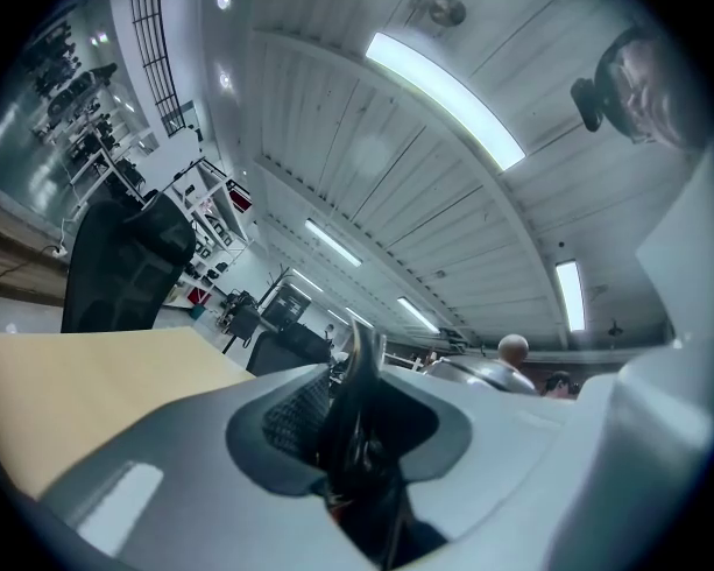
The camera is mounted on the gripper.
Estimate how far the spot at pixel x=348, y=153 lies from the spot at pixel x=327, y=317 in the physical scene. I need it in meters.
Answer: 4.188 meters
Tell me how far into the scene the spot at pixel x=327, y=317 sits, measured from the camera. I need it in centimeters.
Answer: 496.6 centimeters
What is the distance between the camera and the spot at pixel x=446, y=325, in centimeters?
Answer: 321.0 centimeters
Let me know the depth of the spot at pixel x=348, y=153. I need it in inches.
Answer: 59.5 inches
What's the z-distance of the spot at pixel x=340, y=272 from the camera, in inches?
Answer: 157.6 inches
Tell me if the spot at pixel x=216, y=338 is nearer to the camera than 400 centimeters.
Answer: yep
